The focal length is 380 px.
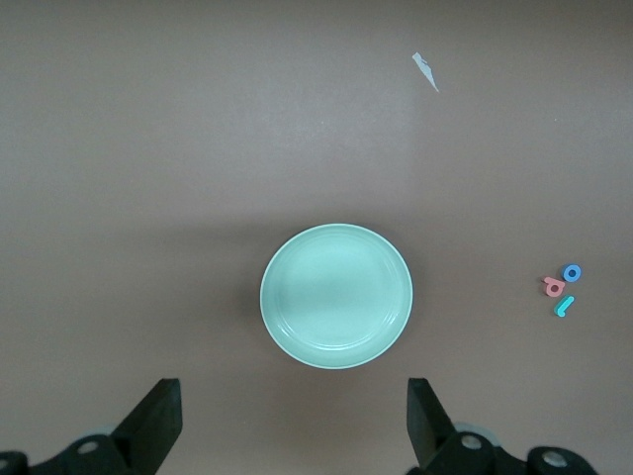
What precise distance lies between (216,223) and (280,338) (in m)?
0.173

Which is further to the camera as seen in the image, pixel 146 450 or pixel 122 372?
pixel 122 372

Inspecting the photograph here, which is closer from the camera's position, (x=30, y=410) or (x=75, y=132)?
(x=75, y=132)

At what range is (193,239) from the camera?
19.53 inches

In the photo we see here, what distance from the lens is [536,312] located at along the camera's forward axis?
1.778 ft

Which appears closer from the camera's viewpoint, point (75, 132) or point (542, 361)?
point (75, 132)

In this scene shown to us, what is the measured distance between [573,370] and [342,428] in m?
0.352

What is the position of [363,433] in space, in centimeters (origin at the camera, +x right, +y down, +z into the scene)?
(6.5, 28.4, 56.4)

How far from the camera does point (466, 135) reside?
1.607ft

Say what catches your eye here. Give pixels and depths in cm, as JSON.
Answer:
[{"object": "green plate", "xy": [336, 295], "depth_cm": 51.9}]

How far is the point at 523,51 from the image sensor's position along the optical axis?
0.474m

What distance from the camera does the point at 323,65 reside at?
1.524 feet

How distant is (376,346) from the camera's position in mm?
518

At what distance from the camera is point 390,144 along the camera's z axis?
19.18 inches

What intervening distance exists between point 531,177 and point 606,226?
0.435 feet

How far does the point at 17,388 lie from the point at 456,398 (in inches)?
24.28

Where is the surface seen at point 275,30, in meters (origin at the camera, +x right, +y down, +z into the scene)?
(-0.053, -0.252, 0.454)

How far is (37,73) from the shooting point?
1.470 feet
